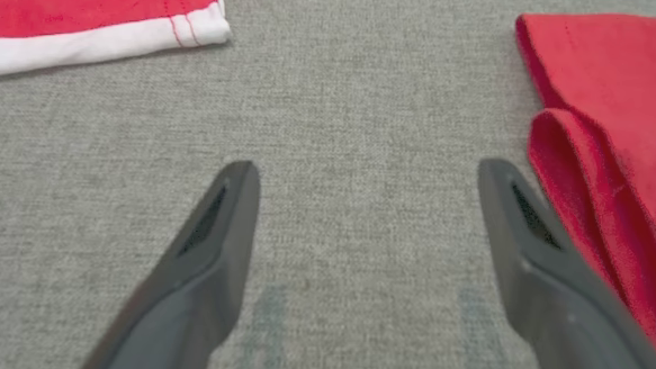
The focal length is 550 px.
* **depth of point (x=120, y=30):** 0.18 m
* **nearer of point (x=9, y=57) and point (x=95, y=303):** point (x=95, y=303)
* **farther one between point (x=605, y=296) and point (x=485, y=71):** point (x=485, y=71)
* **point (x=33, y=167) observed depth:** 0.16 m
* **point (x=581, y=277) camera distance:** 0.07 m
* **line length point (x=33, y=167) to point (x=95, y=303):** 0.05 m
